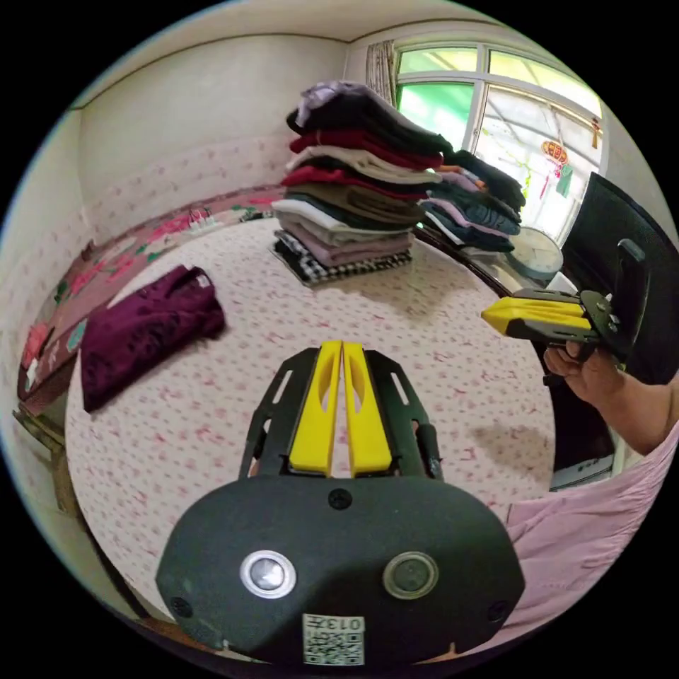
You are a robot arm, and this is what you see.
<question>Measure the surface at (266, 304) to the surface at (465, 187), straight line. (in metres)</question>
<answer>0.864 m</answer>
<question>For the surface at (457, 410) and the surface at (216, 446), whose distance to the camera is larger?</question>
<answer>the surface at (457, 410)</answer>
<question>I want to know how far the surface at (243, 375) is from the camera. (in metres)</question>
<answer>0.350 m</answer>
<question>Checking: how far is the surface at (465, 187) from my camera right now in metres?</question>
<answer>0.553 m</answer>
